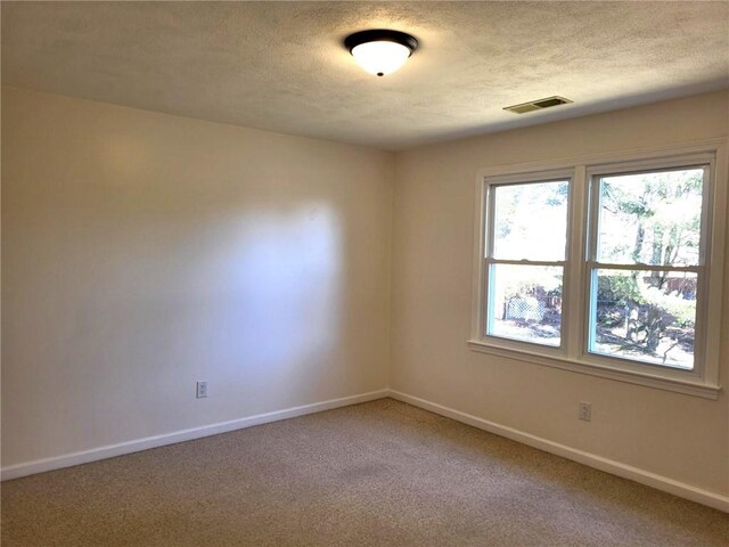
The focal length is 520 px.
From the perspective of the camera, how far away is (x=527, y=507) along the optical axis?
9.53 ft

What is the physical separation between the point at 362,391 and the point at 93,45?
3463 millimetres

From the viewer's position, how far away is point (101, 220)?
3.38 metres

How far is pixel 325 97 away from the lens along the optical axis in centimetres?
318

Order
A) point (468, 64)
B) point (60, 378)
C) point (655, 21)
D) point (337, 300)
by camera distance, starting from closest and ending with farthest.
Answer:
point (655, 21) < point (468, 64) < point (60, 378) < point (337, 300)

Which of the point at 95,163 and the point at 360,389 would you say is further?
the point at 360,389

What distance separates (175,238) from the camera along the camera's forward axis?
3.68 meters

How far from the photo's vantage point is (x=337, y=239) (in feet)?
15.1

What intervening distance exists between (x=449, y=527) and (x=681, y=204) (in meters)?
2.29

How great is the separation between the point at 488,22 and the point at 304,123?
6.44ft

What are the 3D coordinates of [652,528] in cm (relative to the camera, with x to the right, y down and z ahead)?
(149, 132, 271)

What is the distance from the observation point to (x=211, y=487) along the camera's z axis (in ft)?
10.0

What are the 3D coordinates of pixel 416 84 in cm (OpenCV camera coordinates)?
(29, -106, 292)

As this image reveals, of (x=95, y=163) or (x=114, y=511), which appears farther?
(x=95, y=163)

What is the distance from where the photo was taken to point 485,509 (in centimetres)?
287

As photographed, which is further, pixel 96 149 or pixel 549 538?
pixel 96 149

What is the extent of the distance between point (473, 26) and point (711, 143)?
5.61ft

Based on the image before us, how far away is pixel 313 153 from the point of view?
14.4 feet

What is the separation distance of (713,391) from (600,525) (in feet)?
3.27

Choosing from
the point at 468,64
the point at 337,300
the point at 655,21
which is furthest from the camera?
the point at 337,300

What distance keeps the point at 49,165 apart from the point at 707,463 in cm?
426

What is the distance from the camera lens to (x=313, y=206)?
441cm

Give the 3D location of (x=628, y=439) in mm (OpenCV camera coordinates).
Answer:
(1669, 1049, 3307)
